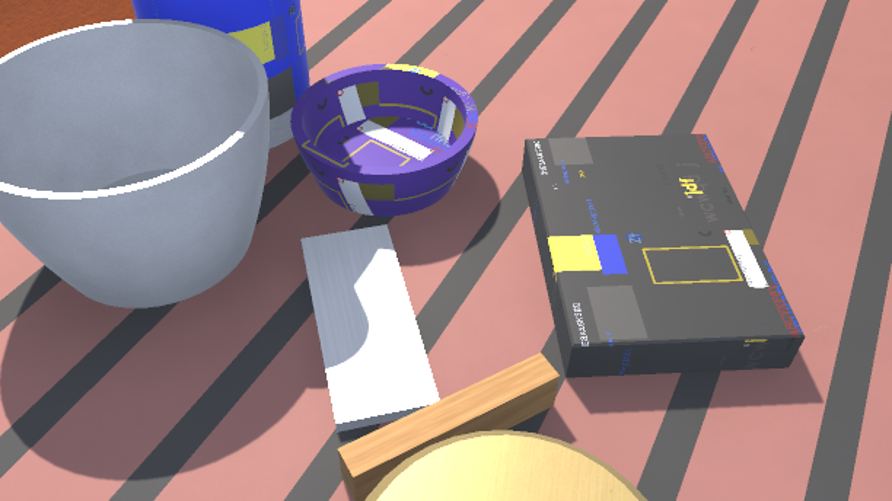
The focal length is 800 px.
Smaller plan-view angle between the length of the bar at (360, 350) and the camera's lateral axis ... 75 deg
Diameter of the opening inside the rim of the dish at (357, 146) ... 7 cm
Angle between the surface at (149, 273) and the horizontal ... 75 deg
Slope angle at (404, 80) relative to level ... 80 deg
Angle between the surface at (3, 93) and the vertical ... 6 deg
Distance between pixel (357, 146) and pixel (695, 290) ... 16 cm
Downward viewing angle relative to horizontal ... 45 deg
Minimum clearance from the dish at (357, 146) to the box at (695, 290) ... 2 cm
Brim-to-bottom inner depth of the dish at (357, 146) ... 2 cm
